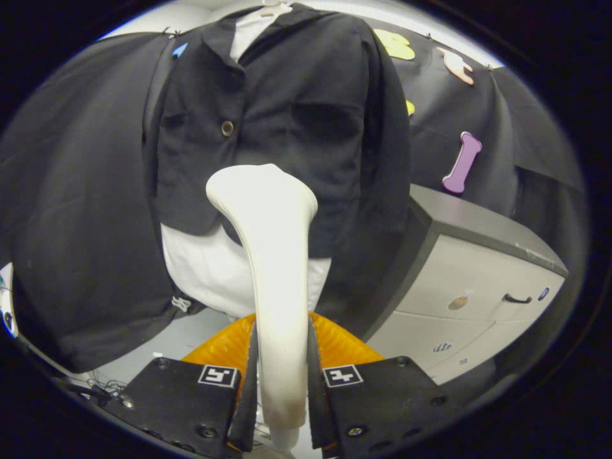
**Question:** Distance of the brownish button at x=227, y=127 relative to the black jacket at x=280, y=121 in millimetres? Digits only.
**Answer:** 73

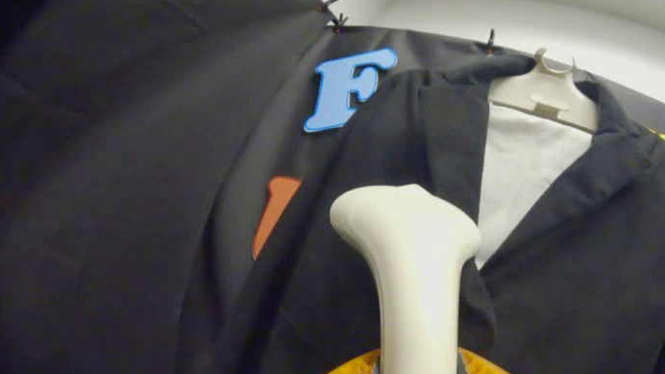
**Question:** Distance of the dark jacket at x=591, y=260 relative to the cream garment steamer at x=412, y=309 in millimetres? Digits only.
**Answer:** 163

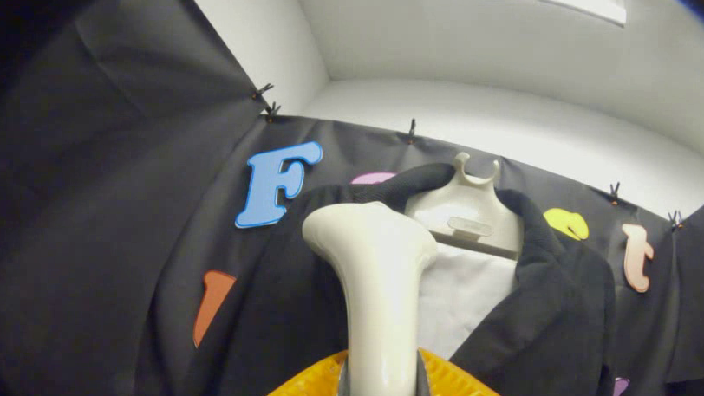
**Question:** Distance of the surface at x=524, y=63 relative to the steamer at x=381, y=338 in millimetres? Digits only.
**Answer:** 1893

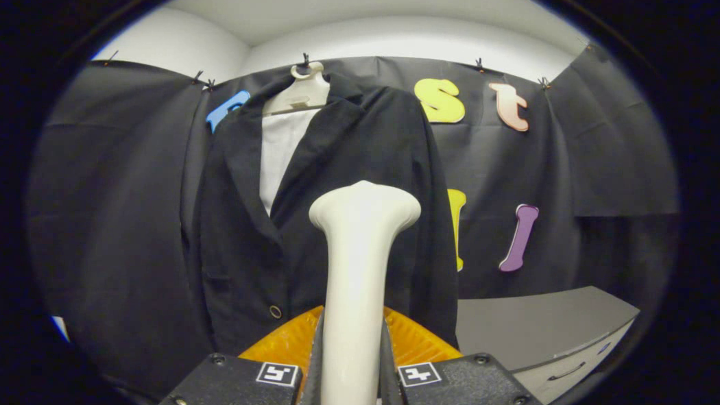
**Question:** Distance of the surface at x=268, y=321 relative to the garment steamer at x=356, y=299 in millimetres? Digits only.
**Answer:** 224

